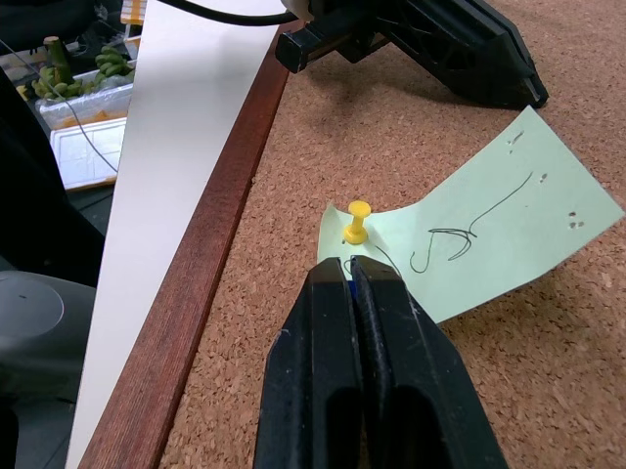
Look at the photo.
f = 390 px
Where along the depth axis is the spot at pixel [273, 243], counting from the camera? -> 4.9 inches.
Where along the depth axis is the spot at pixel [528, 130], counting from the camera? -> 3.8 inches.
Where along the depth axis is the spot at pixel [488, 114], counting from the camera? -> 6.2 inches.
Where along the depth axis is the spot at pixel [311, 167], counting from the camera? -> 5.9 inches.
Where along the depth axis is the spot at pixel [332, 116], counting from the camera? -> 6.8 inches.
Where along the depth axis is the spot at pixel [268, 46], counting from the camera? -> 10.1 inches.
